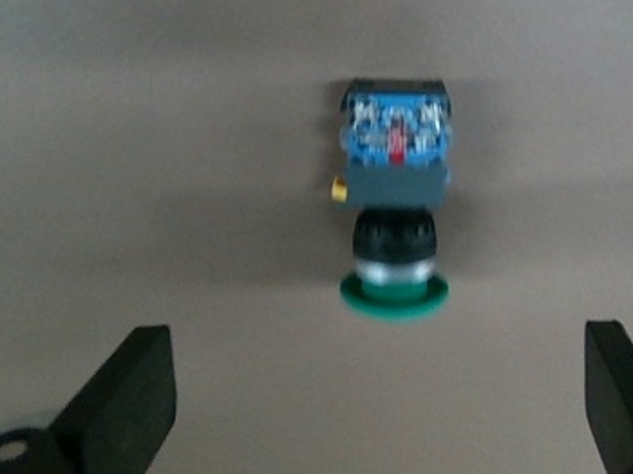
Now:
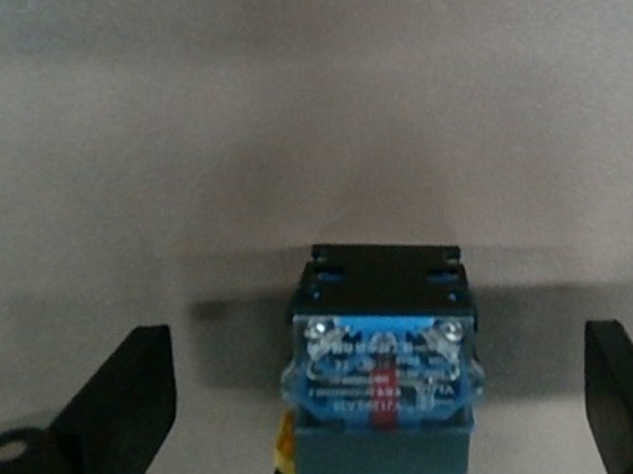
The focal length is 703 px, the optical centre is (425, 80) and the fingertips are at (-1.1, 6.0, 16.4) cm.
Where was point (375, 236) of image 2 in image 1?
[389, 70]
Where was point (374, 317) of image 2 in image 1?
[391, 95]
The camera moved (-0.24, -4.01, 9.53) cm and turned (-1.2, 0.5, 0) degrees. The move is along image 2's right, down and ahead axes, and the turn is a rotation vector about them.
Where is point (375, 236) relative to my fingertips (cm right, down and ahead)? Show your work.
Same point in image 1: (389, 70)
Lens distortion: small
Corrected for the turn = (389, 70) rotated by (1.2, -0.5, 0) degrees = (383, 55)
Disparity in y = 55 - 236 = -181 px
Pixels from centre = 55 - 80 = -25 px
Depth = (focal length · move down - pixels from centre · move ahead) / disparity = (703 · (-4.01) - (-25) · 9.53) / (-181) = (-2819.03 - (-238.25)) / (-181) = -2580.78 / (-181) = 14.3 cm
Right of the camera = (x - centre x) · depth / focal length = (375 - 425) · 14.3 / 703 = -1.0 cm
Down from the camera = (y - centre y) · depth / focal length = (236 - 80) · 14.3 / 703 = 3.2 cm
From the fingertips = (right, down, depth) - fingertips = (-1.0, 3.2, 14.3) - (-1.1, 6.0, 16.4) = (0.1, -2.8, -2.1) cm
Between the fingers? no
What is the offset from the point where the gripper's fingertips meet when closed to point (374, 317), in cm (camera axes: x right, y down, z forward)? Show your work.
Same point in image 1: (391, 95)
Lens distortion: small
Corrected for the turn = (391, 95) rotated by (1.2, -0.5, 0) degrees = (385, 80)
Disparity in y = 80 - 317 = -237 px
Pixels from centre = 80 - 80 = 0 px
Depth = (focal length · move down - pixels from centre · move ahead) / disparity = (703 · (-4.01) - 0 · 9.53) / (-237) = (-2819.03 - 0) / (-237) = -2819.03 / (-237) = 11.9 cm
Right of the camera = (x - centre x) · depth / focal length = (374 - 425) · 11.9 / 703 = -0.9 cm
Down from the camera = (y - centre y) · depth / focal length = (317 - 80) · 11.9 / 703 = 4.0 cm
From the fingertips = (right, down, depth) - fingertips = (-0.9, 4.0, 11.9) - (-1.1, 6.0, 16.4) = (0.2, -2.0, -4.5) cm
Between the fingers? no
